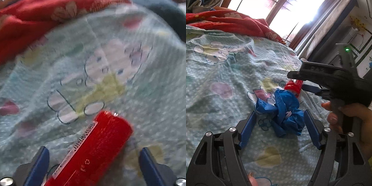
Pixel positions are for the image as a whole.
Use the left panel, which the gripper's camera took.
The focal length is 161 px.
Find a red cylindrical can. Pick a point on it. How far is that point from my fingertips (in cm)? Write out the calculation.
Where the fingertips would meet: pixel (96, 154), depth ≈ 12.9 cm
Red cylindrical can: pixel (88, 163), depth ≈ 11.3 cm
Forward = object depth - fingertip depth = 11.3 - 12.9 = -1.6 cm
Right of the fingertips ≈ -0.6 cm
Down from the fingertips ≈ 0.2 cm
Total distance = sqrt(forward^2 + right^2 + down^2) = sqrt((-1.6)^2 + (-0.6)^2 + 0.2^2) = 1.7 cm
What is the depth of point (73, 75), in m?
0.197
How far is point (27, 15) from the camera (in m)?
0.262
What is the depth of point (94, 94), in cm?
17.3
